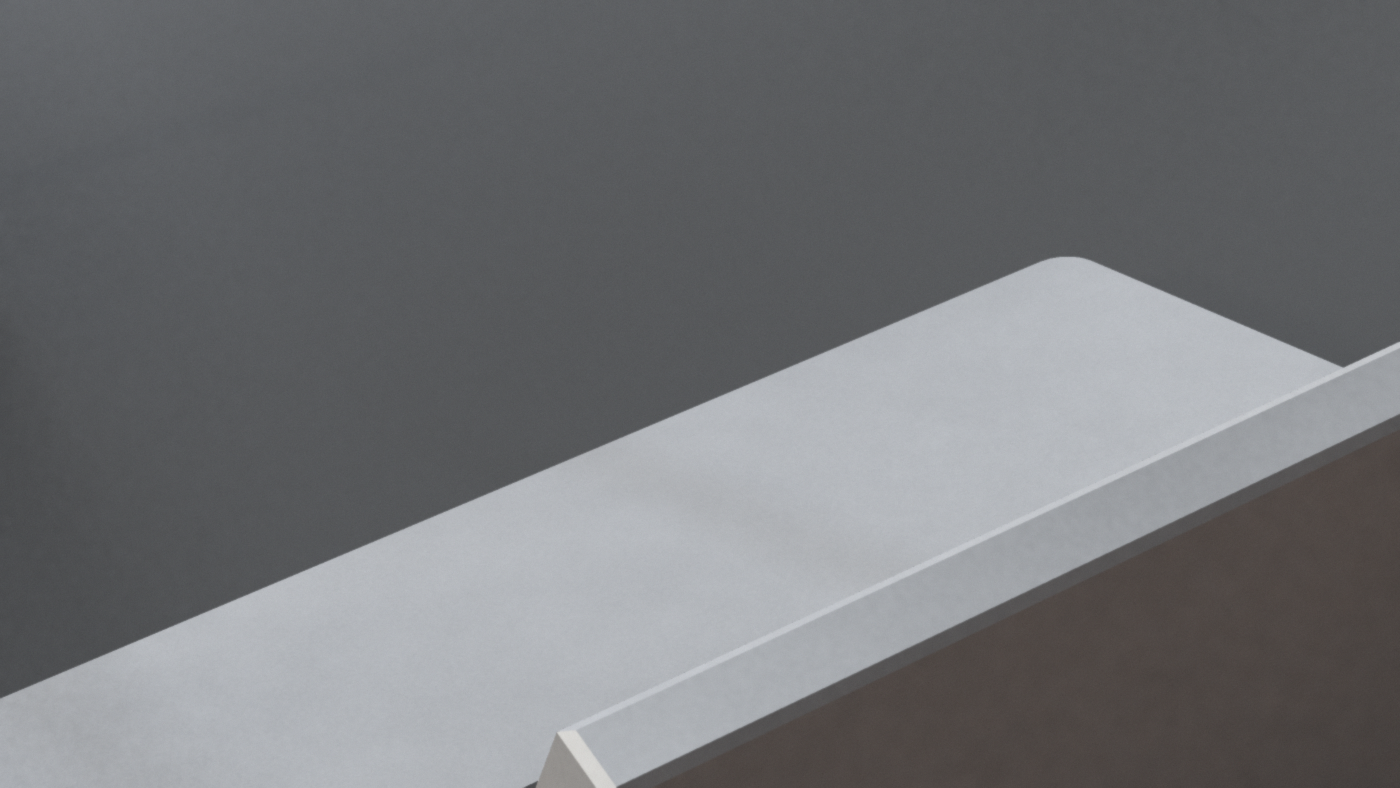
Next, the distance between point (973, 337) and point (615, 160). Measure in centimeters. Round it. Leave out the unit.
16
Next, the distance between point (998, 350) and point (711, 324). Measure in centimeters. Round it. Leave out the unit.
8
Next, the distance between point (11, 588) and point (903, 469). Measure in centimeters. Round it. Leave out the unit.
17
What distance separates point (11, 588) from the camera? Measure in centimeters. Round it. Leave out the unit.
74
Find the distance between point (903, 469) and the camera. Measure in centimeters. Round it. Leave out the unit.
72
